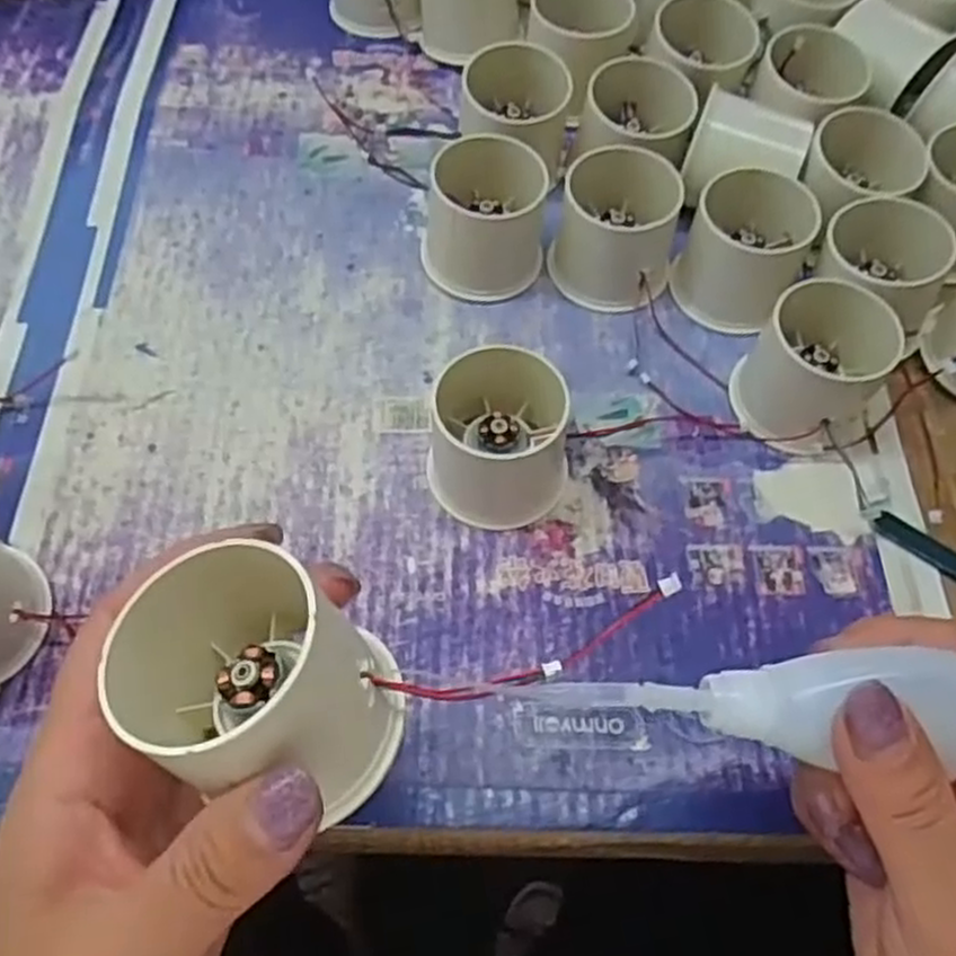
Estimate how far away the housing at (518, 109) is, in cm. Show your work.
Opposite edges: (551, 51), (551, 185)
Physical size ≈ 6.6 cm
Size in pixels = 185 − 51 = 134 px
Focal length ≈ 890 px
Distance from the camera = focal length × physical size ÷ size in pixels = 890 × 6.6 ÷ 134 = 43.8 cm
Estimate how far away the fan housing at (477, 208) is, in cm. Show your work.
Opposite edges: (484, 134), (484, 303)
Physical size ≈ 7.8 cm
Size in pixels = 303 − 134 = 169 px
Distance from the camera = focal length × physical size ÷ size in pixels = 890 × 7.8 ÷ 169 = 41.1 cm
